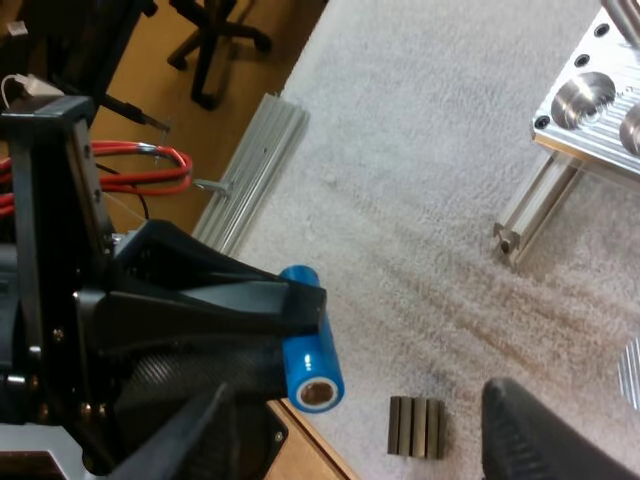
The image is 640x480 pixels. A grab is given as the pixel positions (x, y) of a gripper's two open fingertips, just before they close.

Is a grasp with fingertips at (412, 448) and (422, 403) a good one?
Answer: No

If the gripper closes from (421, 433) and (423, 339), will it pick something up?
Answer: No

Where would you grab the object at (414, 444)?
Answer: [[386, 430], [469, 428]]

